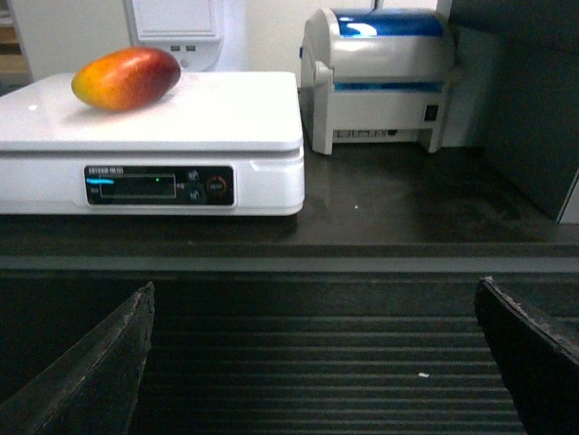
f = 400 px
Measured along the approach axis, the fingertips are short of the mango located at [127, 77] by 12.3 in.
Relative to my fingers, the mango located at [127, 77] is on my left.
